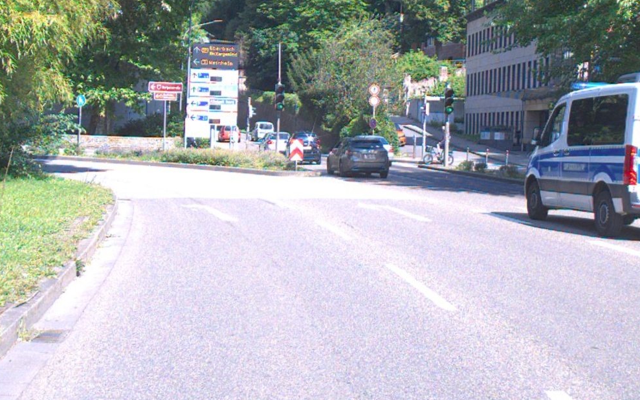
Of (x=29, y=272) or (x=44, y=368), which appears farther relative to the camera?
(x=29, y=272)

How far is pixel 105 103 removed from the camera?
6351cm

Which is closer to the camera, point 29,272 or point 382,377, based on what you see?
point 382,377

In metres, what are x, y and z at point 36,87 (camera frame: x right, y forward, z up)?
(-6.21, 22.64, 2.34)

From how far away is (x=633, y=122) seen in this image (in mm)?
15800

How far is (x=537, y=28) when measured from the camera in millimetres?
30480

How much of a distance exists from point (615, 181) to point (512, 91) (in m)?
53.3

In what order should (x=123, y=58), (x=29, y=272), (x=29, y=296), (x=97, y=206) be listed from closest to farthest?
(x=29, y=296)
(x=29, y=272)
(x=97, y=206)
(x=123, y=58)

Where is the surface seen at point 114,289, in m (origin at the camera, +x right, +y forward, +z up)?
(-1.95, 9.92, -0.81)

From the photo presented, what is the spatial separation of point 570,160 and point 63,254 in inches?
394

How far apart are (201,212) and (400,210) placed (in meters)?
4.19

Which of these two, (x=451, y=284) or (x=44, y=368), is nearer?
(x=44, y=368)

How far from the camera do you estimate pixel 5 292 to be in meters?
8.51

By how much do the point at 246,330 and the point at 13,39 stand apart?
15.0 meters

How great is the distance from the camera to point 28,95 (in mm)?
23156

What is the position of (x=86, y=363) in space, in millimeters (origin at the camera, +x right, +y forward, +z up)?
(-1535, 6896, -1018)

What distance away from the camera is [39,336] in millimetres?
7794

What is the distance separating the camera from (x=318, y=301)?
951 cm

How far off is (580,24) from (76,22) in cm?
1392

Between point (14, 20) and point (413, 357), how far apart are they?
16.3 m

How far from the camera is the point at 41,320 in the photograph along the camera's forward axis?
8349 mm

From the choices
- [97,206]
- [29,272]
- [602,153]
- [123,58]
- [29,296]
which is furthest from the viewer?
[123,58]

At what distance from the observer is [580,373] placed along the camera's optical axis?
268 inches
